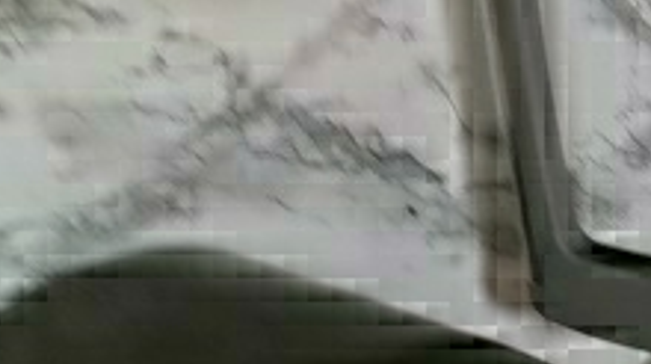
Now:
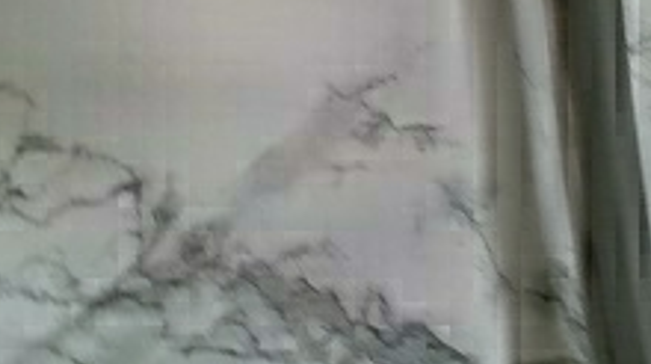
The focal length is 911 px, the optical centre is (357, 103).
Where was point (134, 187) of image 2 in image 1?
[224, 61]
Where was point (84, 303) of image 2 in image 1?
[200, 124]
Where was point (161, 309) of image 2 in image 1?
[242, 130]
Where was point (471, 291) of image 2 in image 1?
[441, 133]
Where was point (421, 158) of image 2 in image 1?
[405, 47]
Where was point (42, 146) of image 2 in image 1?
[173, 36]
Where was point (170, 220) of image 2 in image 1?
[245, 81]
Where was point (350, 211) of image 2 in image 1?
[357, 79]
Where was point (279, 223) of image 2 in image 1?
[311, 84]
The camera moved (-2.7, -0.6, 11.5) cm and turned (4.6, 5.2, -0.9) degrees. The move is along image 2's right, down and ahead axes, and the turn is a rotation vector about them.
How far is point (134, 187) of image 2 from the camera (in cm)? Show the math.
In image 1: (224, 61)
Lens distortion: small
With the camera's turn undone = (224, 61) rotated by (-4.6, -5.2, 0.9) degrees = (138, 131)
Parallax in y = 131 − 187 = -56 px
Pixels from centre = 131 − 103 = 28 px
Depth = (focal length × move down − pixels from centre × move ahead) ÷ parallax = (911 × (-0.6) − 28 × 11.5) ÷ (-56) = (-546.6 − 322) ÷ (-56) = -868.6 ÷ (-56) = 15.5 cm
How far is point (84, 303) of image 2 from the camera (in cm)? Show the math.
In image 1: (200, 124)
Lens distortion: small
With the camera's turn undone = (200, 124) rotated by (-4.6, -5.2, 0.9) degrees = (111, 195)
Parallax in y = 195 − 303 = -108 px
Pixels from centre = 195 − 103 = 92 px
Depth = (focal length × move down − pixels from centre × move ahead) ÷ parallax = (911 × (-0.6) − 92 × 11.5) ÷ (-108) = (-546.6 − 1058) ÷ (-108) = -1604.6 ÷ (-108) = 14.9 cm
